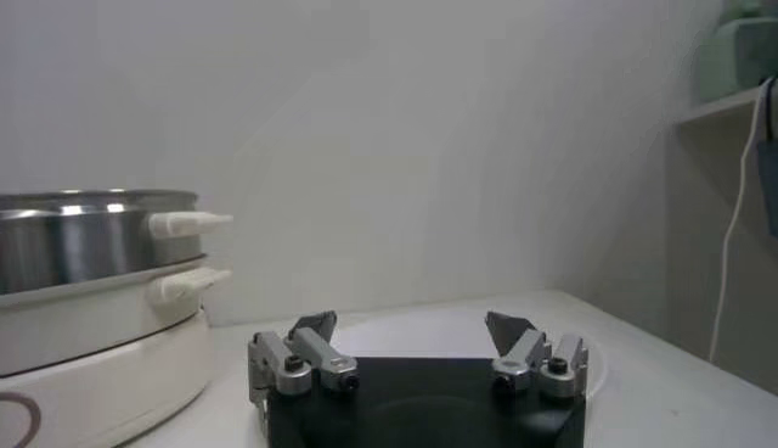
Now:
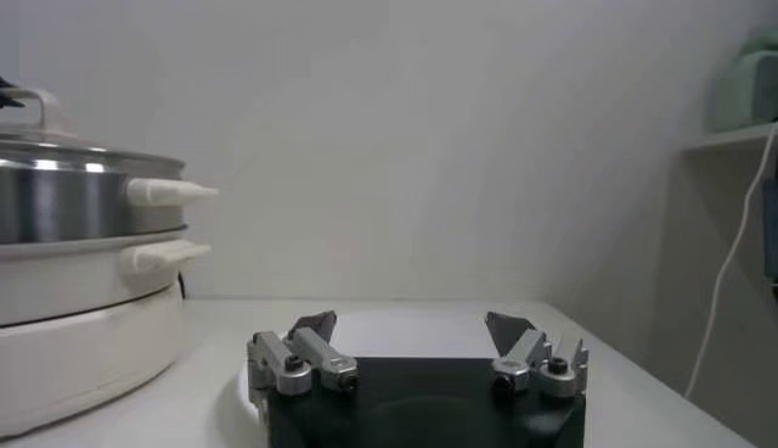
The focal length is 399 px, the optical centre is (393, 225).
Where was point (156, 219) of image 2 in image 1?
[176, 250]
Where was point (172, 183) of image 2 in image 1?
[189, 214]
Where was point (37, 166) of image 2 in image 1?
[64, 212]
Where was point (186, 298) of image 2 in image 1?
[212, 325]
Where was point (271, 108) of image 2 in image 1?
[270, 133]
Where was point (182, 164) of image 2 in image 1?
[196, 196]
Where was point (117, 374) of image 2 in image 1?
[156, 402]
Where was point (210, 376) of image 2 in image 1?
[243, 396]
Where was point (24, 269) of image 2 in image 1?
[62, 310]
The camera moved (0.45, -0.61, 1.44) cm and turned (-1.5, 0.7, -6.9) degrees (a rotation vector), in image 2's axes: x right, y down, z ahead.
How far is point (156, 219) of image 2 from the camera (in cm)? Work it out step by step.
Same point in image 1: (176, 250)
Lens distortion: small
Corrected for the turn = (176, 250) rotated by (1.5, -0.7, 6.9) degrees = (169, 213)
Parallax in x = 169 - 156 = 13 px
Pixels from centre = 169 - 393 = -224 px
Depth = (focal length * move right - pixels from centre * move ahead) / parallax = (399 * 0.45 - (-224) * 1.44) / 13 = (179.55 - (-322.56)) / 13 = 502.11 / 13 = 38.6 cm
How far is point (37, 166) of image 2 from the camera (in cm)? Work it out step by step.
Same point in image 1: (64, 212)
Lens distortion: small
Corrected for the turn = (64, 212) rotated by (1.5, -0.7, 6.9) degrees = (60, 161)
Parallax in x = 60 - 37 = 23 px
Pixels from centre = 60 - 393 = -333 px
Depth = (focal length * move right - pixels from centre * move ahead) / parallax = (399 * 0.45 - (-333) * 1.44) / 23 = (179.55 - (-479.52)) / 23 = 659.07 / 23 = 28.7 cm
